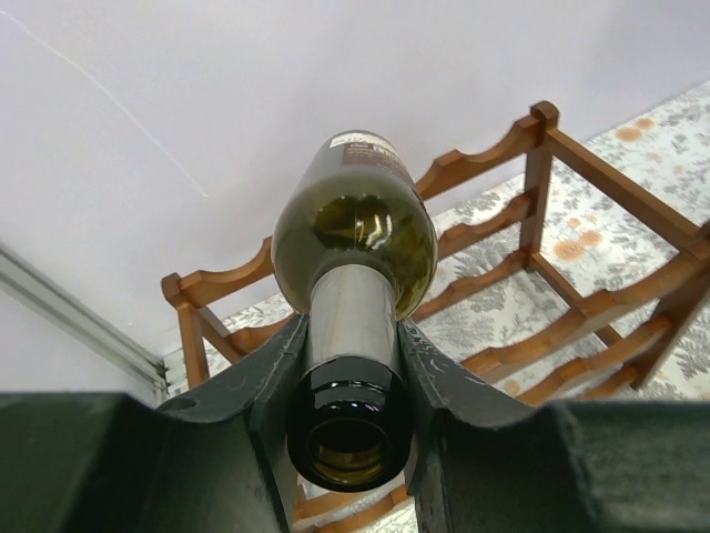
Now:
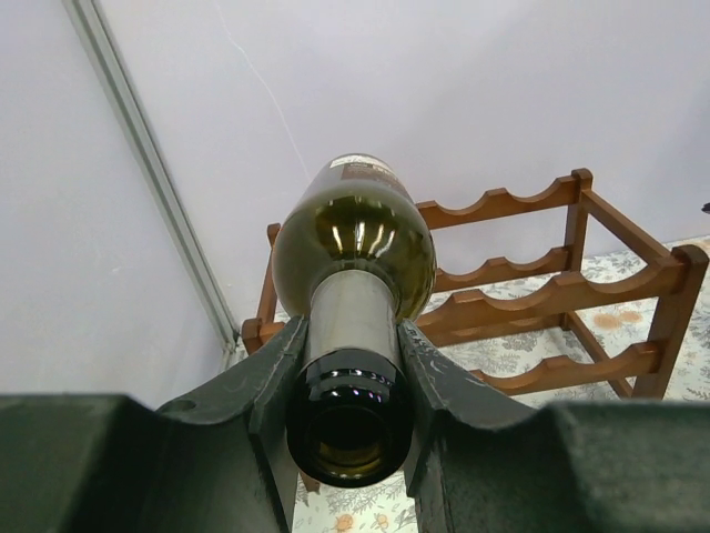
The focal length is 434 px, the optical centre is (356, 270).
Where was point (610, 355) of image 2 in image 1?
[583, 294]
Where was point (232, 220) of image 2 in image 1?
[102, 255]
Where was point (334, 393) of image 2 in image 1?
moved
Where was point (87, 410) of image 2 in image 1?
on the gripper
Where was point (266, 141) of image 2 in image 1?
[110, 145]
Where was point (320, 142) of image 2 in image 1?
[188, 127]
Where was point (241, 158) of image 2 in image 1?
[81, 177]
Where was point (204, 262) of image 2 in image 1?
[86, 313]
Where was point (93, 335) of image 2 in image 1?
out of view
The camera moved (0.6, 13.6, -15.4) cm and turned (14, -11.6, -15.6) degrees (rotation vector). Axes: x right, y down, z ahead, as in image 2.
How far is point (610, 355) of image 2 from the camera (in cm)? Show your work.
In image 1: (583, 294)
Lens distortion: small
Corrected for the turn = (583, 294) rotated by (-14, 11.6, 15.6) degrees = (696, 504)
Disparity in y = 504 − 355 = 149 px
Pixels from centre = 504 − 270 = 234 px
Depth = (focal length × move down − pixels from centre × move ahead) ÷ disparity = (434 × 13.6 − 234 × (-15.4)) ÷ 149 = (5902.4 − (-3603.6)) ÷ 149 = 9506 ÷ 149 = 63.8 cm
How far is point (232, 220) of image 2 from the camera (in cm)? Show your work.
In image 1: (102, 255)
Lens distortion: small
Corrected for the turn = (102, 255) rotated by (-14, 11.6, 15.6) degrees = (206, 306)
Disparity in y = 306 − 220 = 86 px
Pixels from centre = 306 − 270 = 36 px
Depth = (focal length × move down − pixels from centre × move ahead) ÷ disparity = (434 × 13.6 − 36 × (-15.4)) ÷ 86 = (5902.4 − (-554.4)) ÷ 86 = 6456.8 ÷ 86 = 75.1 cm
